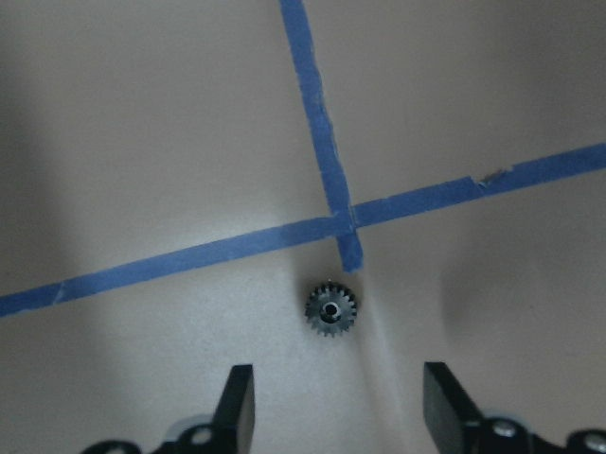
<question>depth of point (322, 180)
Measure in inches.</question>
<answer>7.5 in</answer>
<question>How long would a straight line from point (497, 111) to point (109, 288) be? Measure in inches.</question>
<answer>7.4 in</answer>
<question>Could you check if point (109, 288) is closer to the camera than 20 in? Answer yes or no.</question>
<answer>yes</answer>
